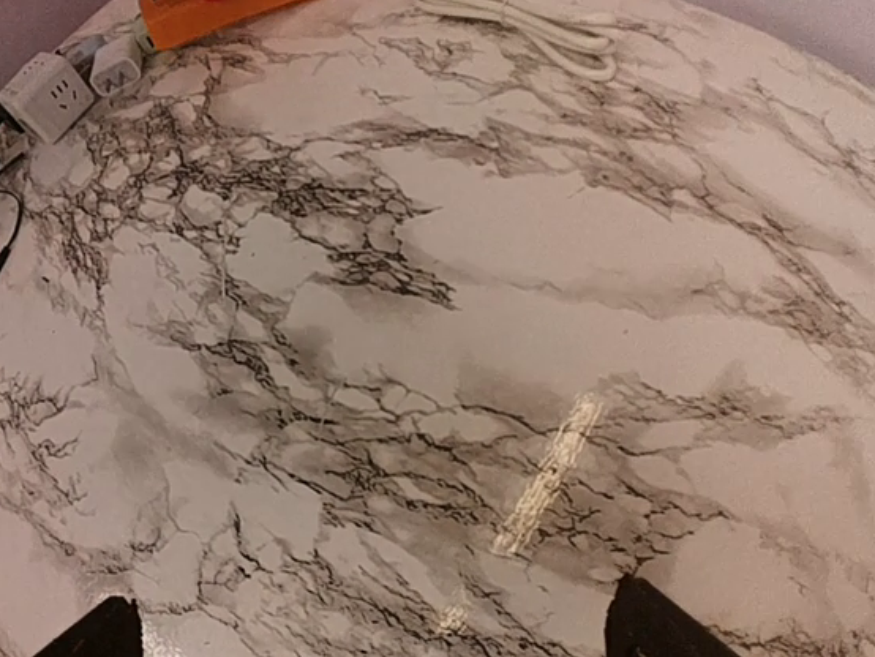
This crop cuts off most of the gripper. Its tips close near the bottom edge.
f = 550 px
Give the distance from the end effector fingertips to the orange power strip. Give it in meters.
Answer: approximately 0.425 m
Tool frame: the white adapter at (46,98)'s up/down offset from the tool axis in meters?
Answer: up by 0.118 m
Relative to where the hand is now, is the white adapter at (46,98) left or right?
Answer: left
